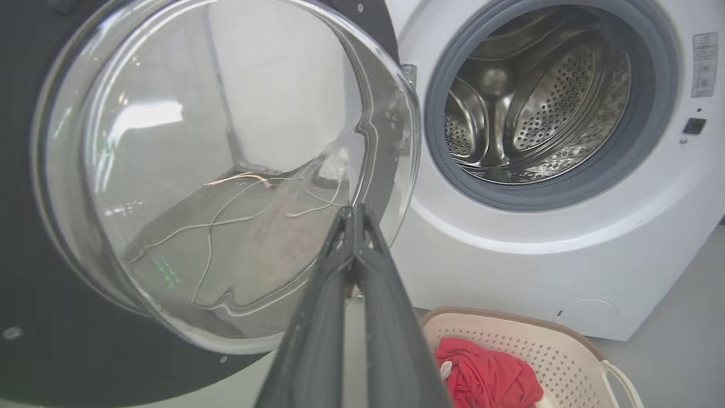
Question: How far is the spot at (538,361) from me, looking through this camera?
(A) 500mm
(B) 735mm
Answer: (A)

Question: Check whether the distance from the camera to the spot at (529,362) exceeds 220mm.
(A) No
(B) Yes
Answer: (B)

Question: Camera-to-spot at (586,179) range?
(A) 874mm
(B) 446mm
Answer: (B)

Question: Would you say the spot at (480,15) is behind the spot at (586,186), depth-wise, from the camera's view?
(A) Yes
(B) No
Answer: (B)

